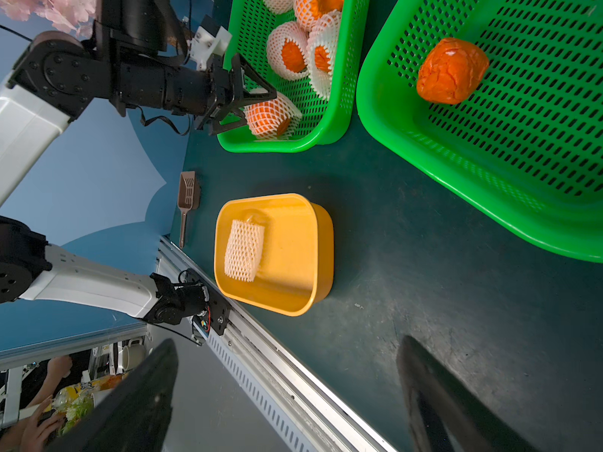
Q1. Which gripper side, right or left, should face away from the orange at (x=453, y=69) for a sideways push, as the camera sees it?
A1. left

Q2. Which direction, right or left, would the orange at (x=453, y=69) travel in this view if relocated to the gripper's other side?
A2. left

